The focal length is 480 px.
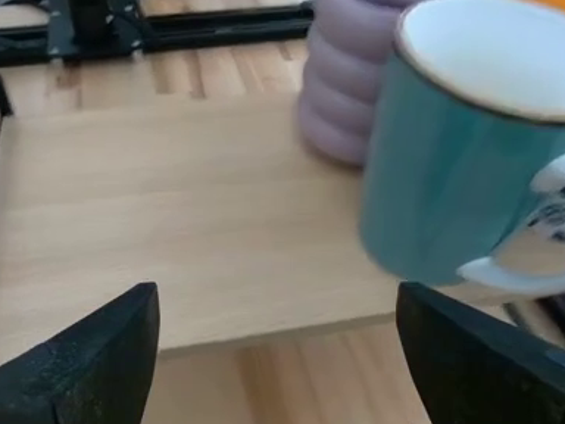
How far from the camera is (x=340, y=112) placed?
0.956 ft

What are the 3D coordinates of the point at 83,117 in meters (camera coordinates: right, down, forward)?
(-0.145, -0.069, 0.334)

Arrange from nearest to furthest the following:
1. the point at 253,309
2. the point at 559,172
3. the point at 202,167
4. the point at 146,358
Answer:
the point at 146,358 < the point at 559,172 < the point at 253,309 < the point at 202,167

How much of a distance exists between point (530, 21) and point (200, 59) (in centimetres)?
52.2

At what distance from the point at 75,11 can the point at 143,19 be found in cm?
9.4

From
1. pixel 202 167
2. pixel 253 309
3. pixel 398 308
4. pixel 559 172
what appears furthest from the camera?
pixel 202 167

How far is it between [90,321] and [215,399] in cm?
30.4

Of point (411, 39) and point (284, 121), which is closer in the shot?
point (411, 39)

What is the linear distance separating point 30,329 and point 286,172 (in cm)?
17.7

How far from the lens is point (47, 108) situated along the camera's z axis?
22.52 inches

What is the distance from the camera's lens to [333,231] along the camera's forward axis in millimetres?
287

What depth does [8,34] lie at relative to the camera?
25.37 inches

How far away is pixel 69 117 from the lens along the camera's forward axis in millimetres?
332

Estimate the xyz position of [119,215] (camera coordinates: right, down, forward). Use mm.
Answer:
(-98, 2, 278)

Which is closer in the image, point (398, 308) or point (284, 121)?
point (398, 308)

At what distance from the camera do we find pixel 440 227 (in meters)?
0.23

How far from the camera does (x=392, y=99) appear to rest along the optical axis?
0.21 metres

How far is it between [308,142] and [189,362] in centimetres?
19.7

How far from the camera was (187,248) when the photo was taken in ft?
0.88

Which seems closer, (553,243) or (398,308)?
(398,308)

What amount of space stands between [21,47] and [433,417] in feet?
2.30

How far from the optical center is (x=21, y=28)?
2.158 feet

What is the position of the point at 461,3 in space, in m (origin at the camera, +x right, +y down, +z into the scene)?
(0.081, -0.096, 0.227)
